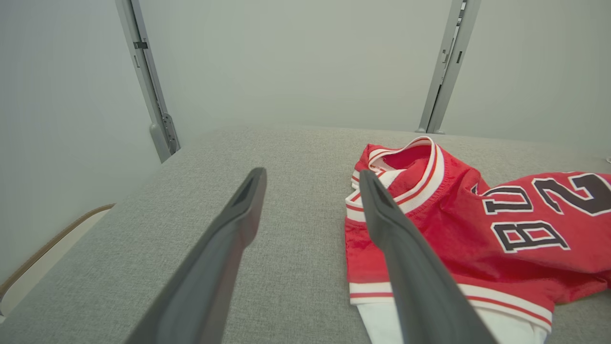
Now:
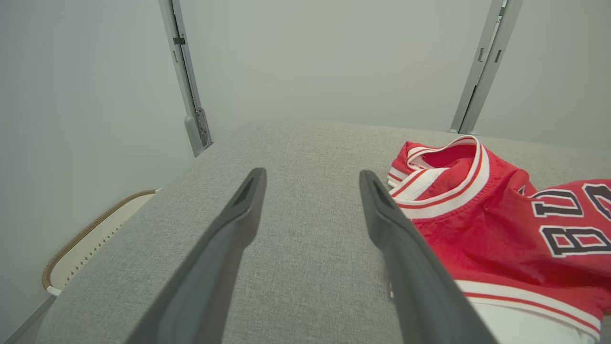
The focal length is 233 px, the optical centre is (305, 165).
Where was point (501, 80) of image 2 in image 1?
[463, 79]
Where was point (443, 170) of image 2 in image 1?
[400, 171]
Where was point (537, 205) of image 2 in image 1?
[488, 203]
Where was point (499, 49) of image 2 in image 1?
[460, 51]
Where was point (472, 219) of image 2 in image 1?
[429, 218]
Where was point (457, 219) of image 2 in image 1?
[415, 219]
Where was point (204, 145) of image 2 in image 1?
[172, 153]
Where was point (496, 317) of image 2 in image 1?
hidden
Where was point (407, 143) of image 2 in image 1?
[369, 146]
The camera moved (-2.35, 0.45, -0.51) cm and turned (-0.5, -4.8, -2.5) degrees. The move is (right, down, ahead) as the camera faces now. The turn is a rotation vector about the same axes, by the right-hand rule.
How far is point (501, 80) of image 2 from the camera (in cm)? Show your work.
Match in image 1: (463, 79)
Lens distortion: too large to triangulate
Depth by eye: about 69.2 cm
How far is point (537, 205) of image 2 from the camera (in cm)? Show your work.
Match in image 1: (488, 203)
Lens distortion: too large to triangulate
Depth by eye: about 18.6 cm
